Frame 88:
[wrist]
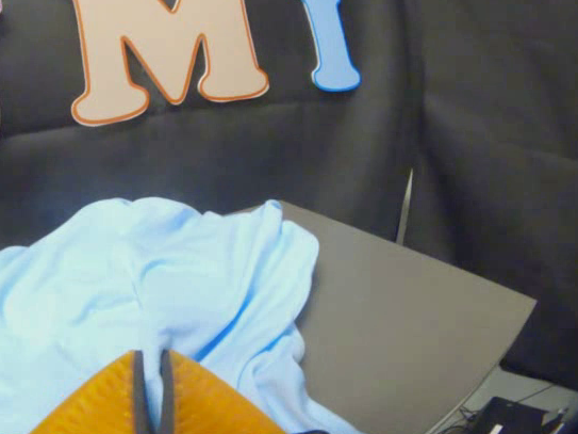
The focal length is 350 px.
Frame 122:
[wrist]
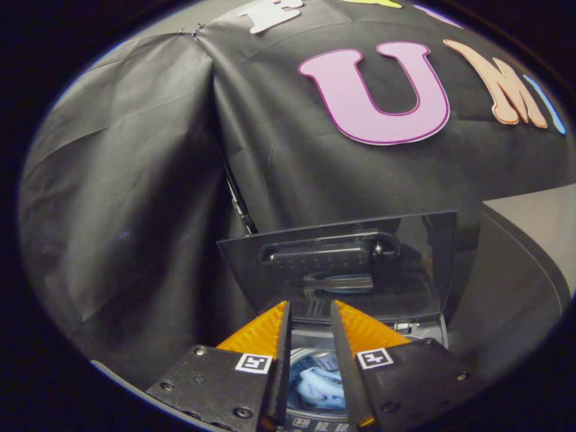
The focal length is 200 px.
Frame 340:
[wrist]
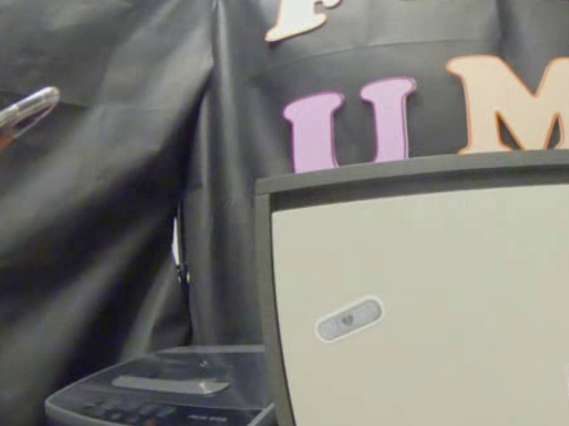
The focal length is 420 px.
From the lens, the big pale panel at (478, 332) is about 266 millimetres away.
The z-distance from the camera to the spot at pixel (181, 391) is 491 millimetres.
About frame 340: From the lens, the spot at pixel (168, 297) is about 920 millimetres away.
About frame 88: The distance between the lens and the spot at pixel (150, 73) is 420 millimetres.
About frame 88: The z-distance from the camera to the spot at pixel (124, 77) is 398 millimetres.
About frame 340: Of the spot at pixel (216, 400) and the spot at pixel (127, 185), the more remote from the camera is the spot at pixel (127, 185).
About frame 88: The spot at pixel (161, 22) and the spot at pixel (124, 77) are 114 millimetres apart.
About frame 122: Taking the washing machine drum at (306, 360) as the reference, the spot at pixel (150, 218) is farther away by 59 millimetres.
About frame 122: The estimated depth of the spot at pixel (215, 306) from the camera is 391 millimetres.
